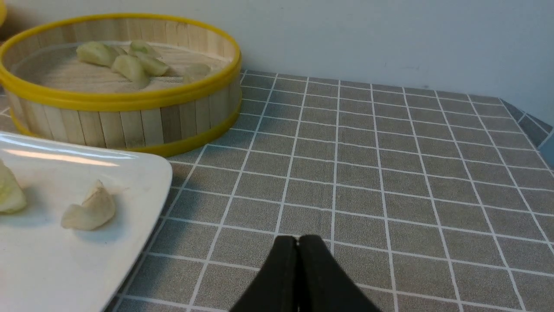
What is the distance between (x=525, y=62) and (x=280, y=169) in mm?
407

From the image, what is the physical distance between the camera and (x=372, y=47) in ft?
1.873

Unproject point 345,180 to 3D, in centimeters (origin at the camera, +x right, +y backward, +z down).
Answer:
(6.1, -39.5, 1.7)

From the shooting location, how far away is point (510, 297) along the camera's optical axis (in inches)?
11.54

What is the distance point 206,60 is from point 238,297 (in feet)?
1.165

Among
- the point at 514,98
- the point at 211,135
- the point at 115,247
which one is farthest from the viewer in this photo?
the point at 514,98

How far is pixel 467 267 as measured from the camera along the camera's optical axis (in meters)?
0.315

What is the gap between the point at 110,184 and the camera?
35.1cm

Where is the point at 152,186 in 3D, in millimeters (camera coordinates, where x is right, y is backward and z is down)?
(-117, -346, 21)

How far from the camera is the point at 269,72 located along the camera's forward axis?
0.606 meters

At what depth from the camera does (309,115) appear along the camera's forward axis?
502 millimetres

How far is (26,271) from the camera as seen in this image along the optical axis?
0.275 m

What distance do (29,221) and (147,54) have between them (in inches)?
11.56

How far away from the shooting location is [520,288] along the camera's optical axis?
302 millimetres

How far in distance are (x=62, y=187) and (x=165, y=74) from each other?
207 millimetres

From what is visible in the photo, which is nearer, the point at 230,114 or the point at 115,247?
the point at 115,247

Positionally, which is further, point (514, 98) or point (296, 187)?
point (514, 98)

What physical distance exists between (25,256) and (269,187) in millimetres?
200

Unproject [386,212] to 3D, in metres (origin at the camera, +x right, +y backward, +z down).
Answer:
(0.093, -0.360, 0.046)

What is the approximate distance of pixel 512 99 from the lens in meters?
0.594

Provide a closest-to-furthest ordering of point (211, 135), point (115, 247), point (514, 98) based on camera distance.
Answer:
point (115, 247) < point (211, 135) < point (514, 98)

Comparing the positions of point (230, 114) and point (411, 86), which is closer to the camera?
point (230, 114)

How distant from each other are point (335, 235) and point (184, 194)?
0.141 meters
